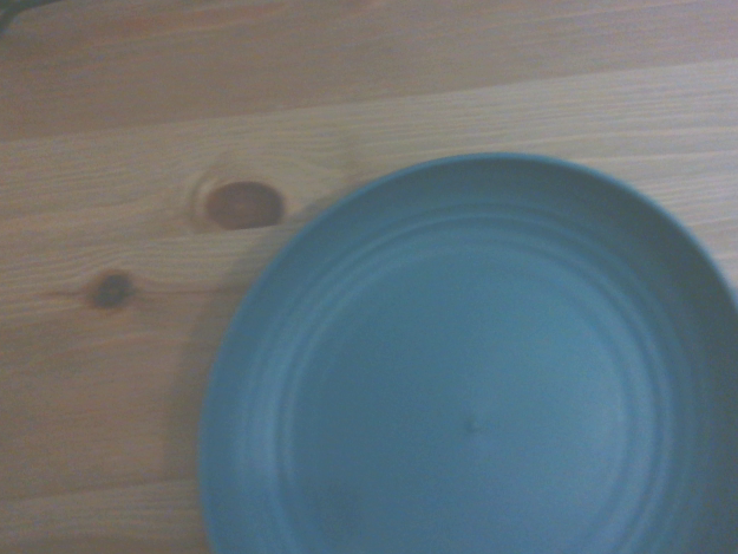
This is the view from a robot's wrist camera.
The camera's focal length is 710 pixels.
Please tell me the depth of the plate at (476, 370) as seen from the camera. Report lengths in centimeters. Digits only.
27.0

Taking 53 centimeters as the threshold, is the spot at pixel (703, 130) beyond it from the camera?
No.

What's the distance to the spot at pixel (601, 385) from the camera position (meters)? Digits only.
0.270

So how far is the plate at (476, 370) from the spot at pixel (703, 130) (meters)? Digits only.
0.138

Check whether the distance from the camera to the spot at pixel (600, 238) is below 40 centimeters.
Yes.

